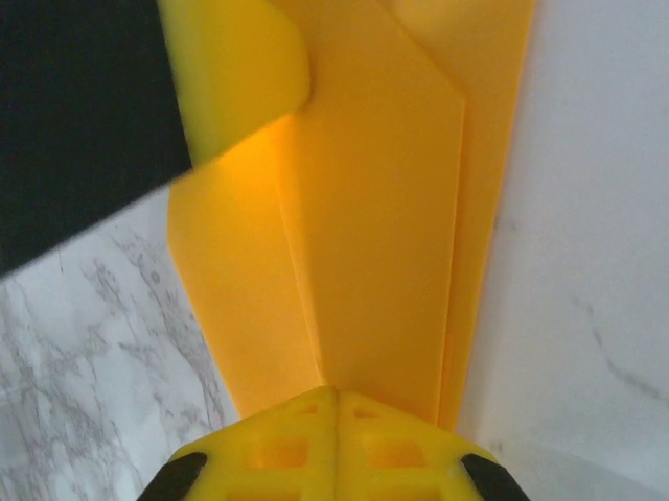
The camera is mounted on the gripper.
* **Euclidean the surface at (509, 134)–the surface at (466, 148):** 0.3 inches
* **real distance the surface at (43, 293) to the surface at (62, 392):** 2.0 inches
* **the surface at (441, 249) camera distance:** 3.0 inches
